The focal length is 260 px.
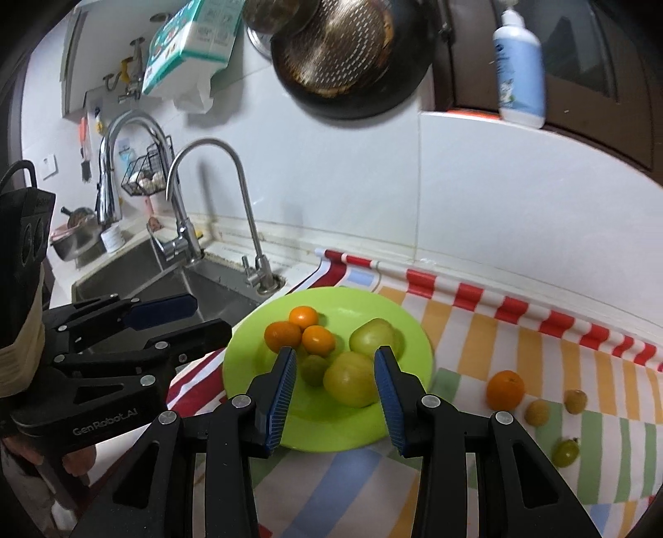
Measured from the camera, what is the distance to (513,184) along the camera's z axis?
0.727ft

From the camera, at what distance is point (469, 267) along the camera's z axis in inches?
12.16

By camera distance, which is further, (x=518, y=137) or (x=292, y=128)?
(x=292, y=128)

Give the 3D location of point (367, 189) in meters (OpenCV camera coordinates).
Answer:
(0.045, -0.132, 0.335)

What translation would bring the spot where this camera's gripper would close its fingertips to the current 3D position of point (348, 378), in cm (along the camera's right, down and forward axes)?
(1.0, 4.1, 7.1)

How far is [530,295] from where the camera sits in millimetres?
262

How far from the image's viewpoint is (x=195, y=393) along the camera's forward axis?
0.235 m

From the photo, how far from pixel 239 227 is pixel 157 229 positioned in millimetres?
541

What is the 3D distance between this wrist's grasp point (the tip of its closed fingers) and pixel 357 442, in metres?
0.102

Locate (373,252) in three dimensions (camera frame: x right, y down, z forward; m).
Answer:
(0.058, -0.048, 0.375)

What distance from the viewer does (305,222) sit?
0.431m

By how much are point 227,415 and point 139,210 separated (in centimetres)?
112.9

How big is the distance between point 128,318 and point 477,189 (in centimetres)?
35.3

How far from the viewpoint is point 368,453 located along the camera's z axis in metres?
0.181

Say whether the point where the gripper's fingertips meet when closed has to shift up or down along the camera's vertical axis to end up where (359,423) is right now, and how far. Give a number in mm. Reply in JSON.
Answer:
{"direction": "down", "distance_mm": 82}

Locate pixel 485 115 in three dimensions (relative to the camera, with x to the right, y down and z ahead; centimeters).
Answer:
(18.2, -20.5, 21.8)

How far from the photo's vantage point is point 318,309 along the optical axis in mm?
327

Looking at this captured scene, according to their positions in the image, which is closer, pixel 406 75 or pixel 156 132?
pixel 406 75

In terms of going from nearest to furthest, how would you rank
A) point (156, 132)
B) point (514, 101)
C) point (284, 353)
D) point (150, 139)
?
point (284, 353) → point (514, 101) → point (156, 132) → point (150, 139)

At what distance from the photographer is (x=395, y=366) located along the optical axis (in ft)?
0.331

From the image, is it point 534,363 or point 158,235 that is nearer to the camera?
point 534,363

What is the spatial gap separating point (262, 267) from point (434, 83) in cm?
38.4

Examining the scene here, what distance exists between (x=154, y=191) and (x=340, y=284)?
60.9cm

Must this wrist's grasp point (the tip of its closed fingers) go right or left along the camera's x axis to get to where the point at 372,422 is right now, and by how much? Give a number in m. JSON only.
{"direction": "right", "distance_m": 0.030}

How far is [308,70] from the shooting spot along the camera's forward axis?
229 mm

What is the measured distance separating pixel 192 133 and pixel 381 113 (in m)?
0.473

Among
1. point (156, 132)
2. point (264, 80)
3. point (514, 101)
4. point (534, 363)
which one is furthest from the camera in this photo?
point (156, 132)
